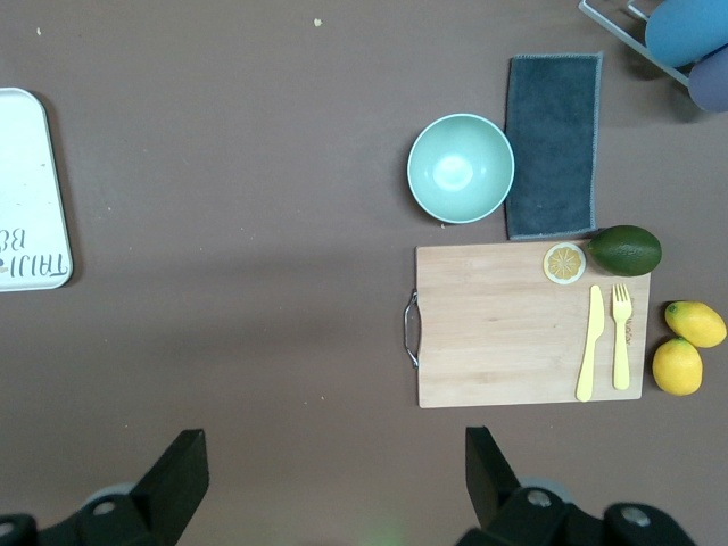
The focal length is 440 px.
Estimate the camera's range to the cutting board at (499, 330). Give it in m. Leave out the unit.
0.62
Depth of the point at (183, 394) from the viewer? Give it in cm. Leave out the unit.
65
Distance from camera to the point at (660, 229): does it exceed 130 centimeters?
No
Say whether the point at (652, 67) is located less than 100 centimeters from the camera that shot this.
Yes
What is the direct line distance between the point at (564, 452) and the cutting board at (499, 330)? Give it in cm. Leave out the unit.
23
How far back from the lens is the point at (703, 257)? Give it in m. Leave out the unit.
0.62
